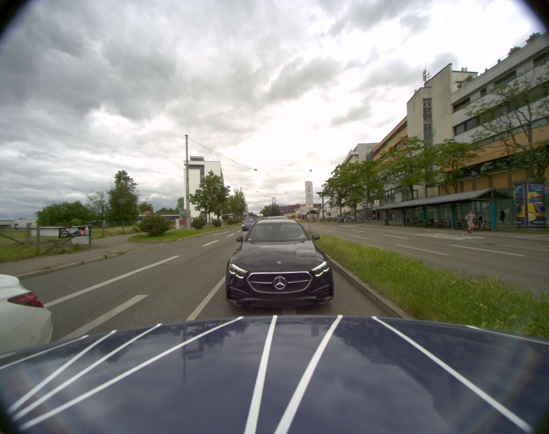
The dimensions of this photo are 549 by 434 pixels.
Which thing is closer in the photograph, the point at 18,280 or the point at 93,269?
the point at 18,280

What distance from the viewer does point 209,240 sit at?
1506 centimetres

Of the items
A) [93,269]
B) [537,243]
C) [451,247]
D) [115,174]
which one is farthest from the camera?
[115,174]

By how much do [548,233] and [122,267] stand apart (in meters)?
27.2

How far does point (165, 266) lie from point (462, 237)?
20353 mm

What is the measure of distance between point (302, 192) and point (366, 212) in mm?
51442

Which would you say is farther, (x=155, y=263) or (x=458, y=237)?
(x=458, y=237)

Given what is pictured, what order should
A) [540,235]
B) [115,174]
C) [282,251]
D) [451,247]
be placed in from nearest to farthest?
[282,251], [451,247], [540,235], [115,174]

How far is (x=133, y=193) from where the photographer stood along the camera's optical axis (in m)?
54.3

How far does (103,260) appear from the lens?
819 cm

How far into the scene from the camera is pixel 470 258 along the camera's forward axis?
305 inches

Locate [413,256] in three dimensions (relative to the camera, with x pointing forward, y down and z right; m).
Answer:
(8.09, 1.57, 5.77)

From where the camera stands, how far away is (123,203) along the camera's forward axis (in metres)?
46.5

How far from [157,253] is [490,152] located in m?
37.9

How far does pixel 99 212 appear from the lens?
1765 inches

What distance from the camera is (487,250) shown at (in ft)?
32.4

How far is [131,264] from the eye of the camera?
7.58 meters

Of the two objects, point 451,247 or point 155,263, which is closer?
point 155,263

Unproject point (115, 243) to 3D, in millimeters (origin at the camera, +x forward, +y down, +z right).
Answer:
(13406, 1716, -11139)

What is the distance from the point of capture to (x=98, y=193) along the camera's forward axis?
4475 cm

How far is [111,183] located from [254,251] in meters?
58.4

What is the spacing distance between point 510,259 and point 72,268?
1663 centimetres

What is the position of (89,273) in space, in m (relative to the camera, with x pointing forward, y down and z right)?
(6.58, 1.84, -6.37)
